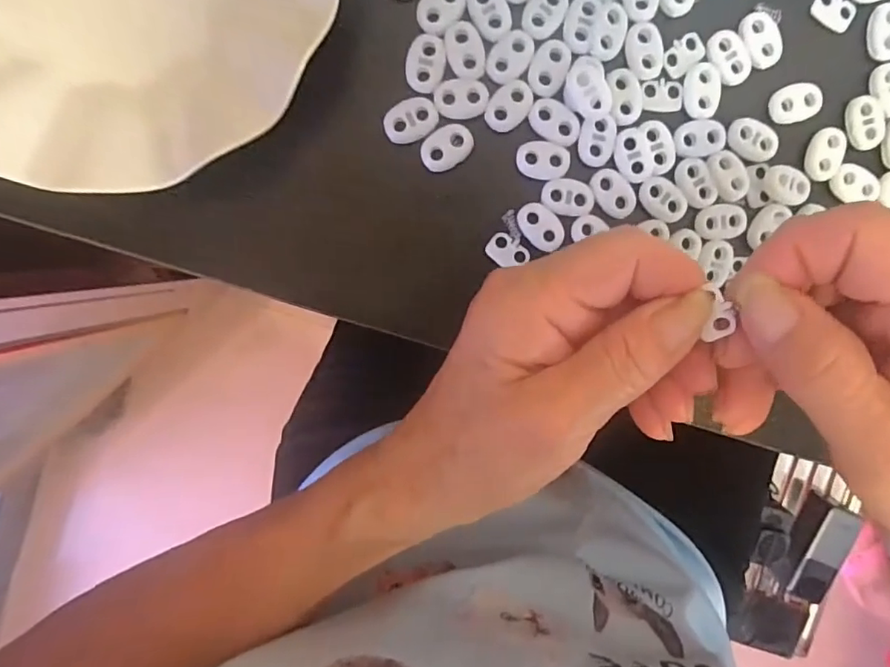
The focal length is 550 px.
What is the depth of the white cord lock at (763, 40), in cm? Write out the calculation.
Edges: (751, 12), (773, 65)
Actual size ≈ 2.4 cm
Apparent size = √((773 − 751)² + (65 − 12)²) = 57 px
Depth = focal length × actual size ÷ apparent size = 550 × 2.4 ÷ 57 = 23.2 cm
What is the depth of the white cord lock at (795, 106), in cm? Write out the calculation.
Edges: (768, 103), (822, 103)
Actual size ≈ 2.4 cm
Apparent size = 822 − 768 = 54 px
Depth = focal length × actual size ÷ apparent size = 550 × 2.4 ÷ 54 = 24.4 cm
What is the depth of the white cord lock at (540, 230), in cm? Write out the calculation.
Edges: (521, 207), (560, 246)
Actual size ≈ 2.4 cm
Apparent size = √((560 − 521)² + (246 − 207)²) = 55 px
Depth = focal length × actual size ÷ apparent size = 550 × 2.4 ÷ 55 = 24.0 cm
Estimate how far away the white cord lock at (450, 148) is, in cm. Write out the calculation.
Edges: (423, 163), (470, 131)
Actual size ≈ 2.3 cm
Apparent size = √((470 − 423)² + (163 − 131)²) = 57 px
Depth = focal length × actual size ÷ apparent size = 550 × 2.3 ÷ 57 = 22.2 cm
